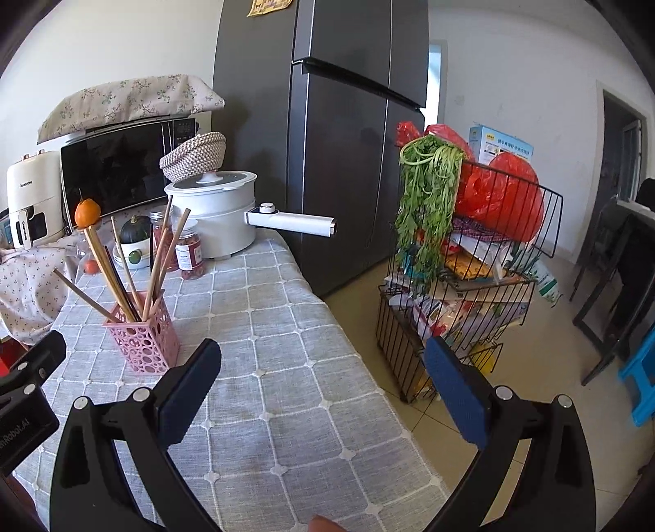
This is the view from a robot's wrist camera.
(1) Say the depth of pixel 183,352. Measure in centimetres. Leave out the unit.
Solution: 33.3
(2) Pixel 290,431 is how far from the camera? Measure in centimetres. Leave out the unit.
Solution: 24.2
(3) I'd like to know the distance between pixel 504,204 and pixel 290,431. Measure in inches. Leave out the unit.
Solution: 16.8
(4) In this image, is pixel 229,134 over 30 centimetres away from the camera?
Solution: yes
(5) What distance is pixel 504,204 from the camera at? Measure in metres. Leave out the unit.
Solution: 0.301
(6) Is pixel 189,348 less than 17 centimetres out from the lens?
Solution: no
